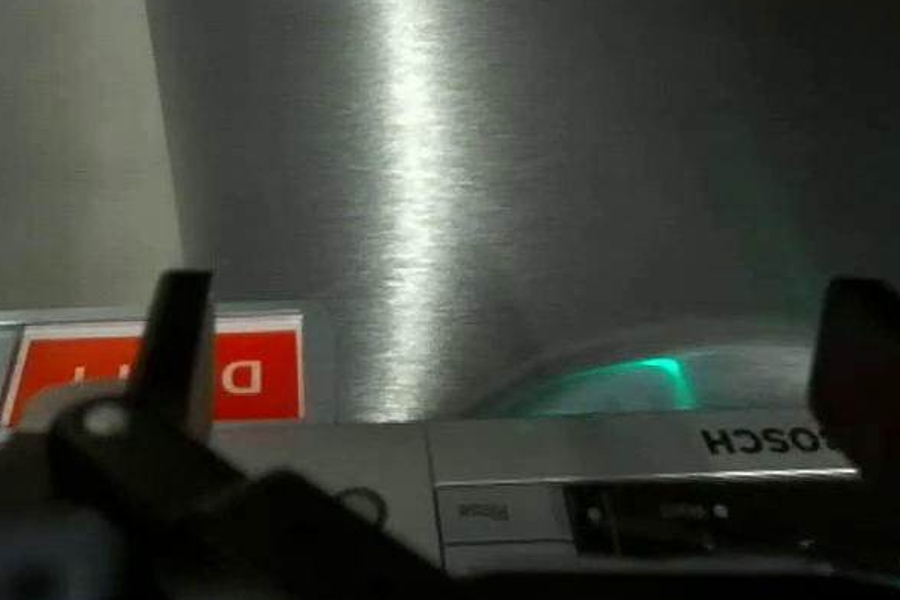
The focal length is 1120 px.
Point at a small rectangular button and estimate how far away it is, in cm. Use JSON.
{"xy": [494, 513], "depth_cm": 25.2}
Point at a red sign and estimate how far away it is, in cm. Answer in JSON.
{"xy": [73, 354], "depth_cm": 30.8}
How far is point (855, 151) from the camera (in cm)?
40.1
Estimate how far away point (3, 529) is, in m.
0.110
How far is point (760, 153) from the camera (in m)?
0.402
